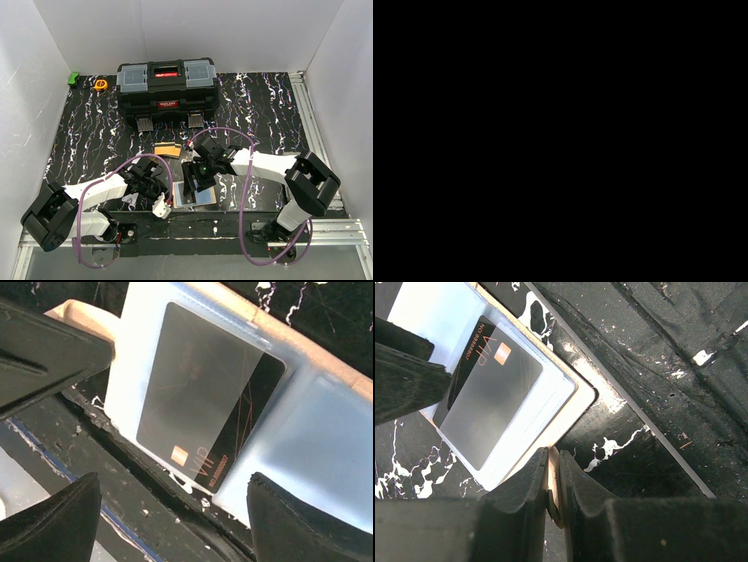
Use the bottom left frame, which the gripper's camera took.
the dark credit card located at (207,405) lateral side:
right
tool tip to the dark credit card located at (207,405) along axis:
1 inch
